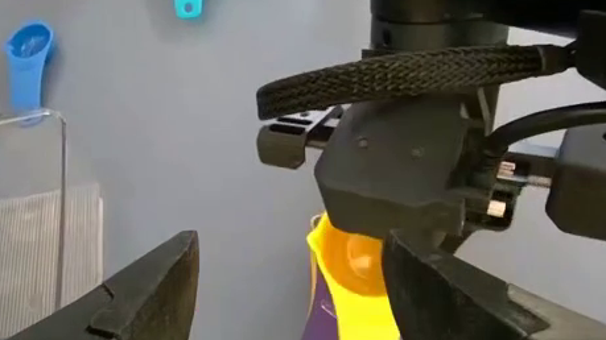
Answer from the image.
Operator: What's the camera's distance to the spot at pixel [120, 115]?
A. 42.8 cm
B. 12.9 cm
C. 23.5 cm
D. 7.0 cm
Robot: A
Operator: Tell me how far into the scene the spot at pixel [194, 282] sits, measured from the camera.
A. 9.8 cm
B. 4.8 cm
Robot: A
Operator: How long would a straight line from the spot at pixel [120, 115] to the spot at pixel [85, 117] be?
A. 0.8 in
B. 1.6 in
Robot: B
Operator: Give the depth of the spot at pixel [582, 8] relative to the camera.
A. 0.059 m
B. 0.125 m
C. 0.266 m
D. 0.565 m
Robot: B
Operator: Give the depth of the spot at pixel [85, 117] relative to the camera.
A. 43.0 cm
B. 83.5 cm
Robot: A
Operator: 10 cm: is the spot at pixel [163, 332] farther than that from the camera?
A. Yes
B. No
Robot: B
